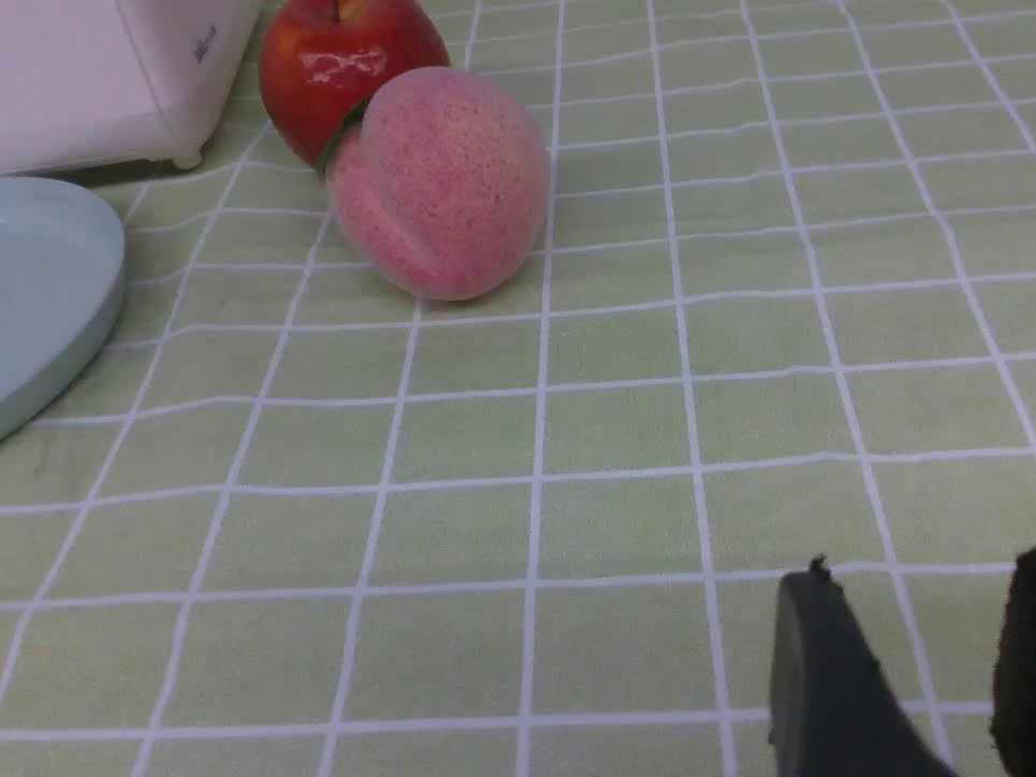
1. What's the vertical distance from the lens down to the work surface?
The camera is 0.228 meters above the work surface.
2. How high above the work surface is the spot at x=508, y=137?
Measured up from the work surface, the spot at x=508, y=137 is at 0.059 meters.
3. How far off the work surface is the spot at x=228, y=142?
The spot at x=228, y=142 is 0.000 meters above the work surface.
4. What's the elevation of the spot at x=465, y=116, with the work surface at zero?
Measured up from the work surface, the spot at x=465, y=116 is at 0.069 meters.
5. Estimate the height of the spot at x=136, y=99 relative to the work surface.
The spot at x=136, y=99 is 0.048 meters above the work surface.
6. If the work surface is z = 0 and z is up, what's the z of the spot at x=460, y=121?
The spot at x=460, y=121 is 0.069 meters above the work surface.
